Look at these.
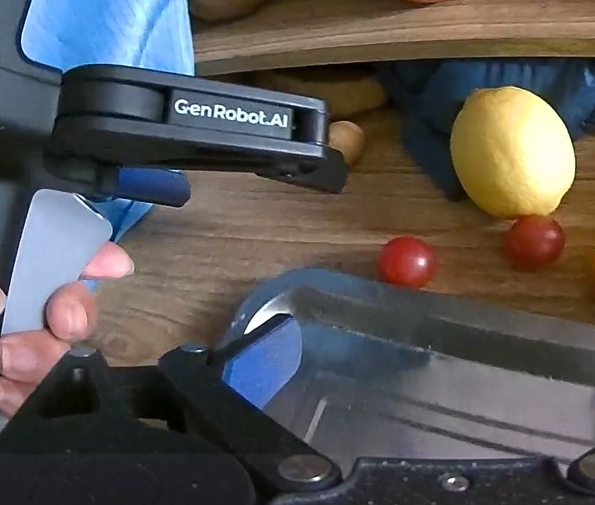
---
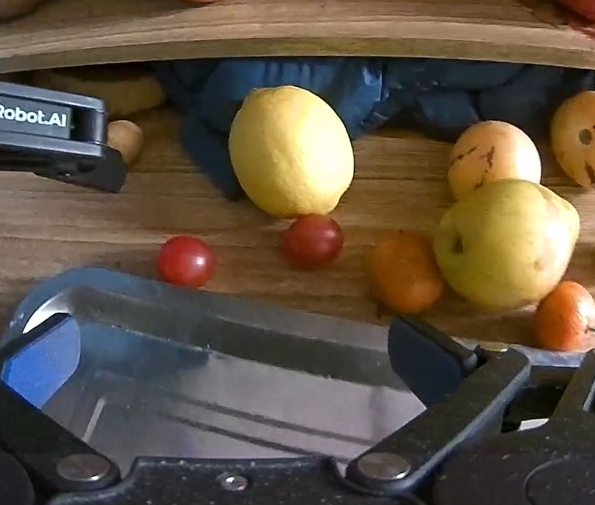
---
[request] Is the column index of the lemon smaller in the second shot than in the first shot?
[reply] yes
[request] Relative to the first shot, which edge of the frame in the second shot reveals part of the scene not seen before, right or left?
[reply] right
